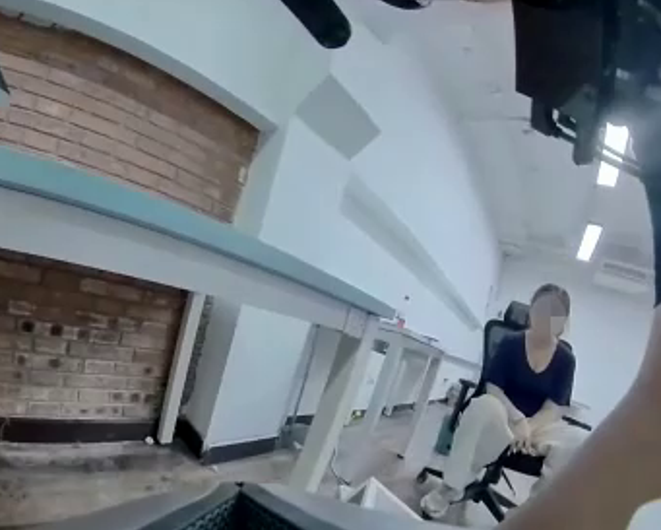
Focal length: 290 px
1. I need to know which is nearer the camera, the surface at 109,119 or the surface at 218,191.
surface at 109,119
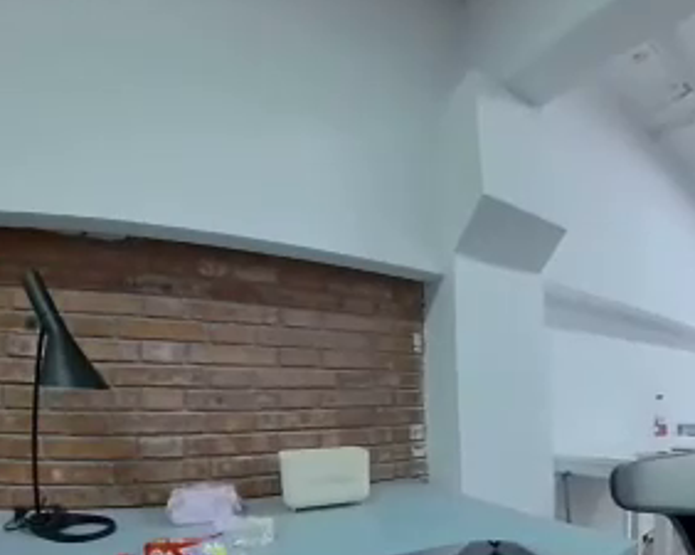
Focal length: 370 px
2. I need to know which is nearer the camera, the surface at 511,144 or the surface at 609,442.
surface at 511,144
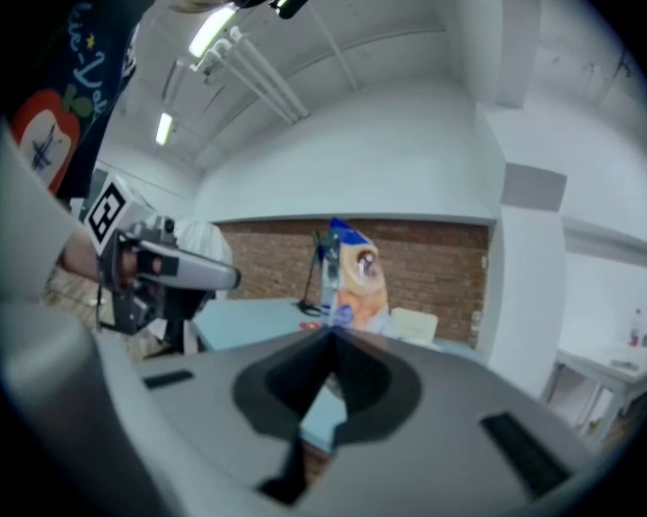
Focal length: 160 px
3. I need to know which is nearer the camera, the surface at 325,139 or the surface at 471,319.
surface at 471,319
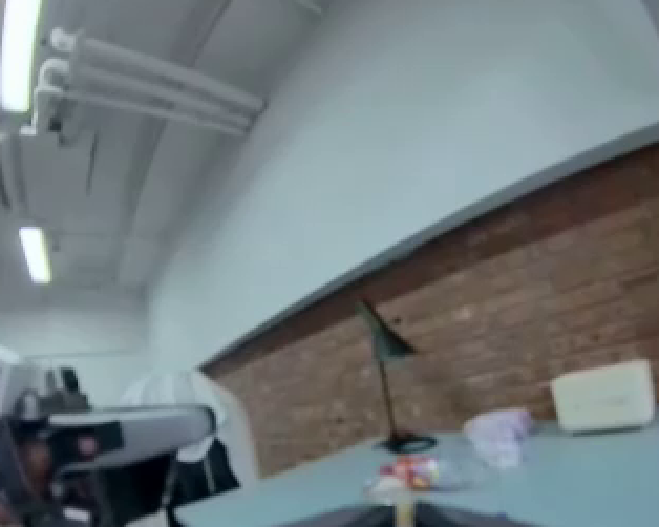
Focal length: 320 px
4. I need to know which is nearer the camera, the surface at 313,122 or the surface at 529,324.
surface at 529,324
